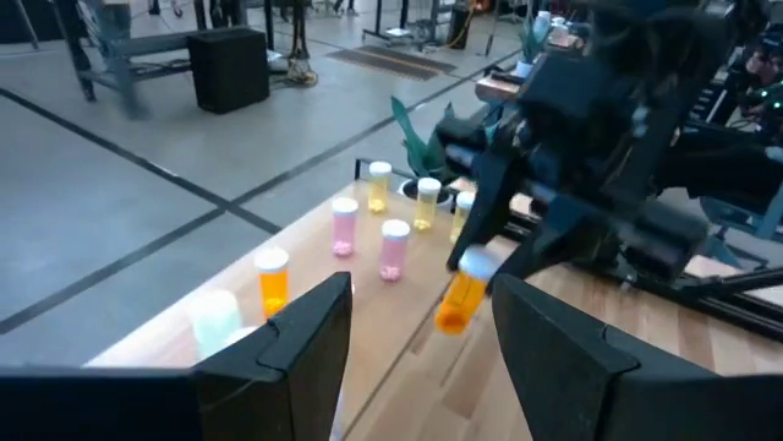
tcp to the pink bottle at (395, 230) along the approach axis, how far
Give it in mm. Format: JSON
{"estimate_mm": 262}
how far till the fingertips are even with the small orange white-capped medicine bottle at (480, 262)
Give it in mm. Format: JSON
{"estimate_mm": 124}
How much left-right adjustment before the fingers are lined up with the white cap at (273, 256)? Give it in mm. Format: JSON Use signs: + is left.
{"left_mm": 113}
